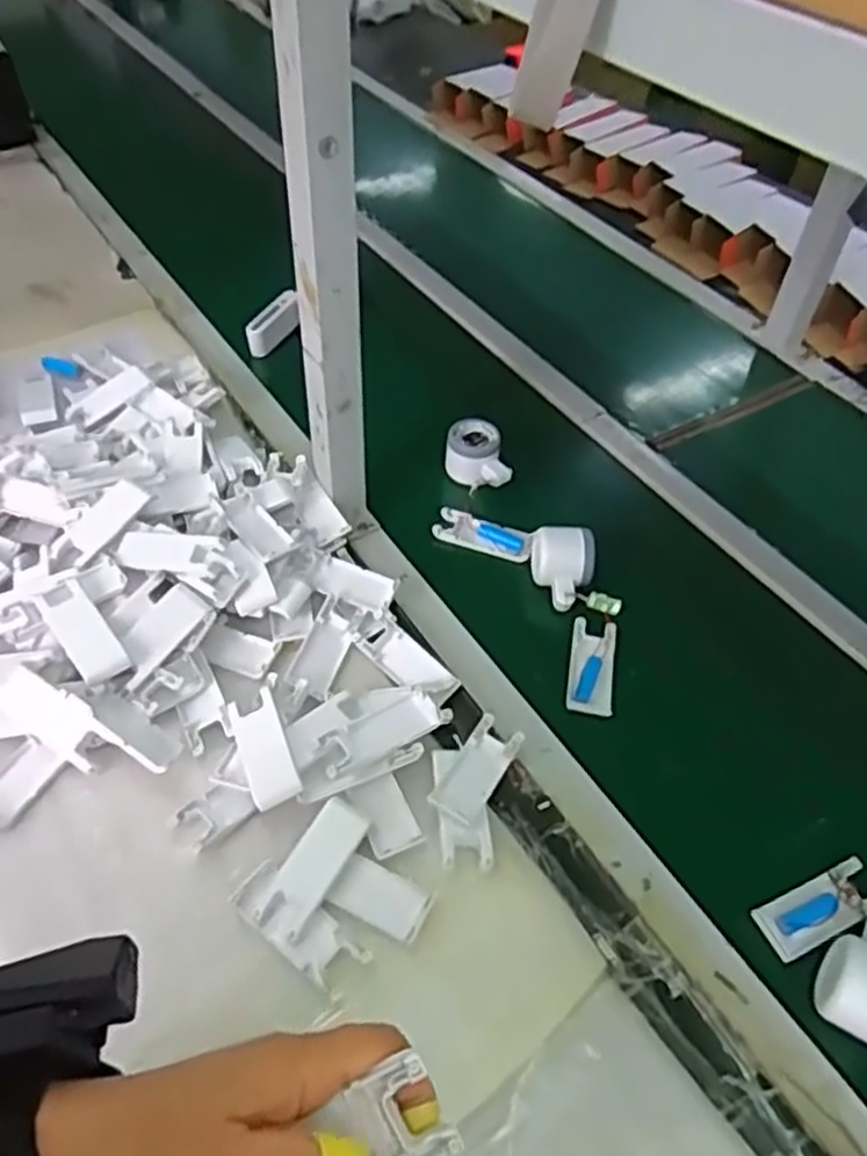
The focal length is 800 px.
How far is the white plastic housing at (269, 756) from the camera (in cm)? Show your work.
Edges: (233, 702), (271, 808)
True span ≈ 9.0 cm
Span in the image = √((271 - 233)² + (808 - 702)²) = 113 px
Distance from the camera = focal length × true span / span in the image = 800 × 9.0 / 113 = 63.7 cm
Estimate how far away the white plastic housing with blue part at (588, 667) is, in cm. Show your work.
Edges: (585, 618), (579, 713)
True span ≈ 8.8 cm
Span in the image = √((585 - 579)² + (713 - 618)²) = 95 px
Distance from the camera = focal length × true span / span in the image = 800 × 8.8 / 95 = 74.1 cm
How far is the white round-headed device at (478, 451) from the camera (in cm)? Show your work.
Edges: (472, 417), (472, 493)
True span ≈ 8.3 cm
Span in the image = 493 - 417 = 76 px
Distance from the camera = focal length × true span / span in the image = 800 × 8.3 / 76 = 87.4 cm
